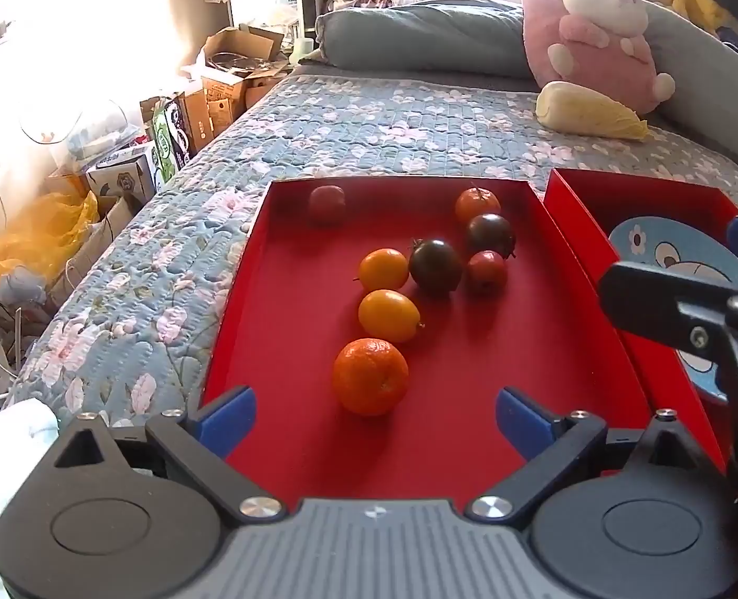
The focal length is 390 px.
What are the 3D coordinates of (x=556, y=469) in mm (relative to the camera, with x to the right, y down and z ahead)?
(38, 35, 69)

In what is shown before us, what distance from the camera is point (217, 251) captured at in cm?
31.9

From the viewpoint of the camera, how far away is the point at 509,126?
0.526m

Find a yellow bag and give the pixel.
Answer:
(41, 232)

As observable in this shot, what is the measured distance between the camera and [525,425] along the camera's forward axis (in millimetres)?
114

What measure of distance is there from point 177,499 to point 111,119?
4.347ft

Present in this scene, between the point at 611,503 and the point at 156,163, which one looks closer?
the point at 611,503

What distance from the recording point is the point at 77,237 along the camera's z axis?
81.0cm

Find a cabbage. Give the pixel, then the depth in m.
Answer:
(590, 111), 0.486 m

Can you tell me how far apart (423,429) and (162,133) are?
1522 mm

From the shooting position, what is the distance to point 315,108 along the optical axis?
22.39 inches

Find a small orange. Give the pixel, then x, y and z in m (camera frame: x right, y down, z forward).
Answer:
(371,378), at (0.001, 0.040, 0.199)

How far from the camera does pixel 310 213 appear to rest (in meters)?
0.335

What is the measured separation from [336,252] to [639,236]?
274 mm

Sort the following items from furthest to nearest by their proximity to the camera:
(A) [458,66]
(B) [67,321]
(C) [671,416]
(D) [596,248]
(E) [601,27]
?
(A) [458,66] → (E) [601,27] → (B) [67,321] → (D) [596,248] → (C) [671,416]

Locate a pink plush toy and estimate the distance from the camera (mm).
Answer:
(600, 33), 517 mm

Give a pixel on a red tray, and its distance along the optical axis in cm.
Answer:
(283, 264), 30.3 cm

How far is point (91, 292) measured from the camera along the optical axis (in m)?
0.289

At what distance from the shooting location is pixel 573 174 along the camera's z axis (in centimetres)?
29.2

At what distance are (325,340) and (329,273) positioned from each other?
0.064m

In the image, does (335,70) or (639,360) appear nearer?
(639,360)

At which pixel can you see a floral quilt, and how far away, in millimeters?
(377, 122), 521 millimeters

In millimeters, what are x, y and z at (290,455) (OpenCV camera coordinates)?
(-42, 83, 195)
